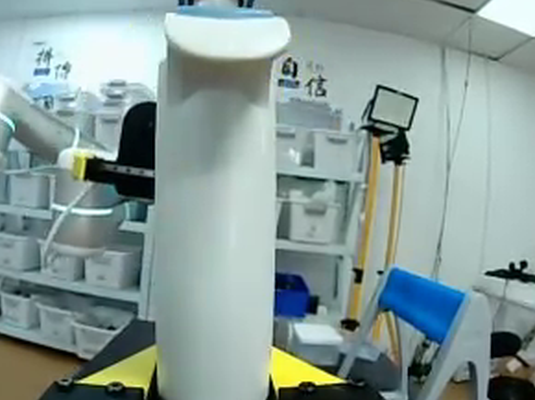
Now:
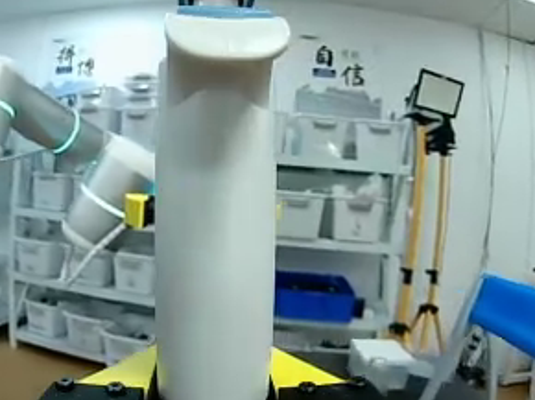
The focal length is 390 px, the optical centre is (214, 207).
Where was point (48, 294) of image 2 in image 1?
[22, 286]
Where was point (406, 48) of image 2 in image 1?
[370, 62]
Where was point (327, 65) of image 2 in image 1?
[292, 76]
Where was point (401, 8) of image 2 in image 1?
[366, 24]
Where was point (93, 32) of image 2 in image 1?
[71, 36]
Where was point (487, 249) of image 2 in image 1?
[440, 253]
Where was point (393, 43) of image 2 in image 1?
[357, 56]
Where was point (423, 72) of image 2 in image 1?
[378, 88]
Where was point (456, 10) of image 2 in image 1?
[420, 27]
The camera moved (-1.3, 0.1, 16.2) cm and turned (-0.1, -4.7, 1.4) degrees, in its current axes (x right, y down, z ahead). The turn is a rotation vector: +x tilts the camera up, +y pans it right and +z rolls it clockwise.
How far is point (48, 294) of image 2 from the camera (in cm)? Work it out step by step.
In image 1: (22, 286)
Lens distortion: too large to triangulate
Depth by eye ≈ 261.5 cm
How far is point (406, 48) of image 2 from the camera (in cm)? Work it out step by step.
In image 1: (370, 62)
Lens distortion: too large to triangulate
Depth by eye ≈ 239.4 cm
